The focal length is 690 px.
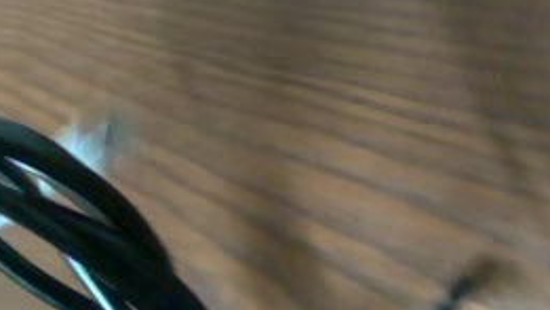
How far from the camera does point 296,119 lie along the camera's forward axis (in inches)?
9.90

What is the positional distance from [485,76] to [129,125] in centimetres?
14.9

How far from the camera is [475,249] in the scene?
0.675 ft

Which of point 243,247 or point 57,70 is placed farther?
point 57,70

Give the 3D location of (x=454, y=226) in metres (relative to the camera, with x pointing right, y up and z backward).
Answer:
(0.054, -0.022, -0.211)

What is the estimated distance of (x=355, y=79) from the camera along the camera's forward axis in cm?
24.4

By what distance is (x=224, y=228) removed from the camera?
0.255m

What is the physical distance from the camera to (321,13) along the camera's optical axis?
0.259m

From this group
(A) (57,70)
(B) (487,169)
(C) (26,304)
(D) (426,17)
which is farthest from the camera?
(A) (57,70)

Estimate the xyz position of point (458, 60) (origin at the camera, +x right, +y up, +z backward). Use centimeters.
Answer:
(5.7, 2.9, -22.6)

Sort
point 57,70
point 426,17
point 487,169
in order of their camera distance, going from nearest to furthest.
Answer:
1. point 487,169
2. point 426,17
3. point 57,70

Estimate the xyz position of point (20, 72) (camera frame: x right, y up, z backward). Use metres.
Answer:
(-0.131, 0.042, -0.347)

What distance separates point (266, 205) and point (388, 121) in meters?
0.052

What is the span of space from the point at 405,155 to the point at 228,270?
0.076m

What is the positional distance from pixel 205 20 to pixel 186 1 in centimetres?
1.6

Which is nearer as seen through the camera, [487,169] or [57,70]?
[487,169]

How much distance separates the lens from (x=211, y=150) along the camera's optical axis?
26.8 cm

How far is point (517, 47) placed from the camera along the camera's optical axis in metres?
0.217

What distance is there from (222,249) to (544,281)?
0.111m

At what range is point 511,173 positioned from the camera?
0.207 metres

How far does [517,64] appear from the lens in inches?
8.49

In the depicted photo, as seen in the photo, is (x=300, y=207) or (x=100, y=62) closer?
(x=300, y=207)

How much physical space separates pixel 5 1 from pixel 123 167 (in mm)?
145
